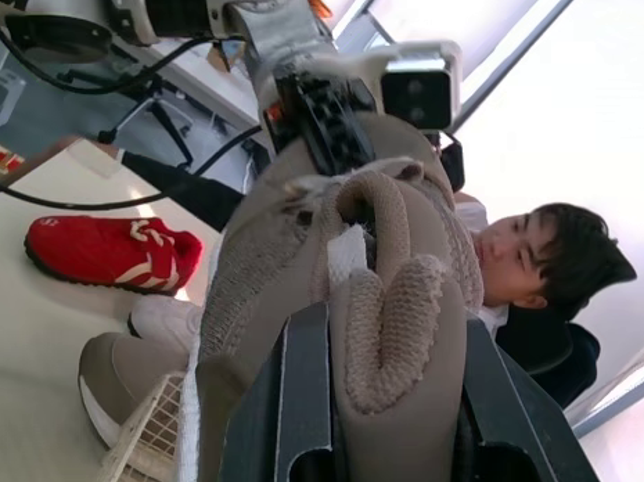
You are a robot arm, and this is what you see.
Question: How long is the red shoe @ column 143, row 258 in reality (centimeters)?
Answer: It comes to about 16.2 cm.

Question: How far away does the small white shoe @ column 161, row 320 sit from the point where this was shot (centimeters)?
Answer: I'd say 50.4 cm.

